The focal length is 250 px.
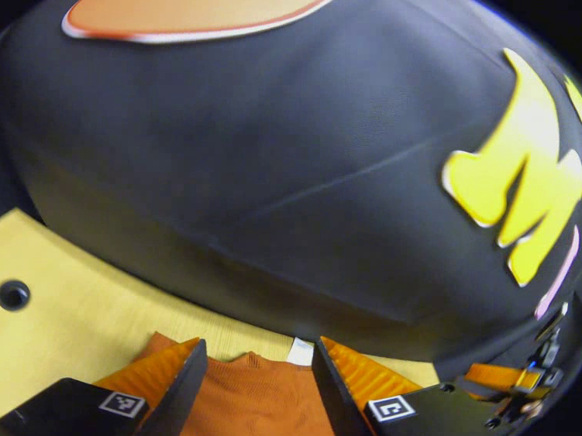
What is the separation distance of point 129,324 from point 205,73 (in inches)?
12.54

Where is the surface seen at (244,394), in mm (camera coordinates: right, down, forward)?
(-51, 236, 219)

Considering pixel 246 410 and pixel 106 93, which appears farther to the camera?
pixel 246 410

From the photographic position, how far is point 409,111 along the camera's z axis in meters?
0.16

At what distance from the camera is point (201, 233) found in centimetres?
22.1

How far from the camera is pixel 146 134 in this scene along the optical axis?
16.4 cm

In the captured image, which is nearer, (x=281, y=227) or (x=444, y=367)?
(x=281, y=227)

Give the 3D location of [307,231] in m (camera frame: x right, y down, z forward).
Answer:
(0.014, 0.013, 0.215)

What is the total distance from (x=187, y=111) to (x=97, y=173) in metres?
0.12

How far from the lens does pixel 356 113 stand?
0.526ft

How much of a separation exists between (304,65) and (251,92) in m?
0.04

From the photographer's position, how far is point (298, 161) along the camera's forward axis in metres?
0.18

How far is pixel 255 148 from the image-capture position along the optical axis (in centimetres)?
17.6

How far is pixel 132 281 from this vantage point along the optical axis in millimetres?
288

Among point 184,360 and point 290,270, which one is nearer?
point 184,360

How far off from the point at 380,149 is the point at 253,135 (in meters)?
0.10

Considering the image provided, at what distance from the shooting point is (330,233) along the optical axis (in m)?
0.21

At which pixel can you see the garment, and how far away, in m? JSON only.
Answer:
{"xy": [247, 426], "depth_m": 0.181}

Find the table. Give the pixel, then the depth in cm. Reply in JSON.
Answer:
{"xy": [69, 325], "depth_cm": 17.6}
